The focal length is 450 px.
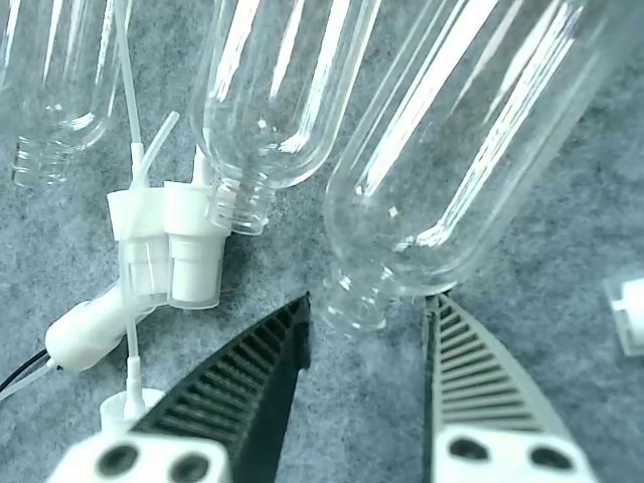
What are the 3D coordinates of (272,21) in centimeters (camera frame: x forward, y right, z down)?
(13.1, -1.4, -6.3)

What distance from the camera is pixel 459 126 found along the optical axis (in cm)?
11.3

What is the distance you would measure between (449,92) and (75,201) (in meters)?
0.139

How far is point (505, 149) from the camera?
0.358ft

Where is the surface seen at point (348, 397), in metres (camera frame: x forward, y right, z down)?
(0.129, 0.008, 0.045)

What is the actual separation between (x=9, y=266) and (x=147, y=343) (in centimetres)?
7.9

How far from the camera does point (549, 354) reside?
108 mm

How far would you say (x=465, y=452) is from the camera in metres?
0.074

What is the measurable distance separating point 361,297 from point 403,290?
1.2 centimetres

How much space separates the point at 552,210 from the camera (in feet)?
0.347

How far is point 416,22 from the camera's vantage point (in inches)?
4.55

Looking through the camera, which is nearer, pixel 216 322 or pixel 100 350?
pixel 216 322

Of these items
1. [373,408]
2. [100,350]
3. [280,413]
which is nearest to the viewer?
[280,413]

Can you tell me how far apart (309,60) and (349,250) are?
2.13 inches

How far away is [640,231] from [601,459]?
5.3cm

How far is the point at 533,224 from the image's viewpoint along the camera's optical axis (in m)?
0.108

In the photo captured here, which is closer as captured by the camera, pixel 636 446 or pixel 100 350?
pixel 636 446

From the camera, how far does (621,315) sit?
10.2 cm

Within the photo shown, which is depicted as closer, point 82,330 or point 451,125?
point 451,125

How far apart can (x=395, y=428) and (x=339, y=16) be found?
0.113m

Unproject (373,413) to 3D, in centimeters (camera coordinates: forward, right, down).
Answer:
(12.6, 1.4, 4.8)

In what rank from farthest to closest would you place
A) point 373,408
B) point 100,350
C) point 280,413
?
point 100,350 > point 373,408 > point 280,413

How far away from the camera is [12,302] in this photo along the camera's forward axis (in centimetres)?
19.1
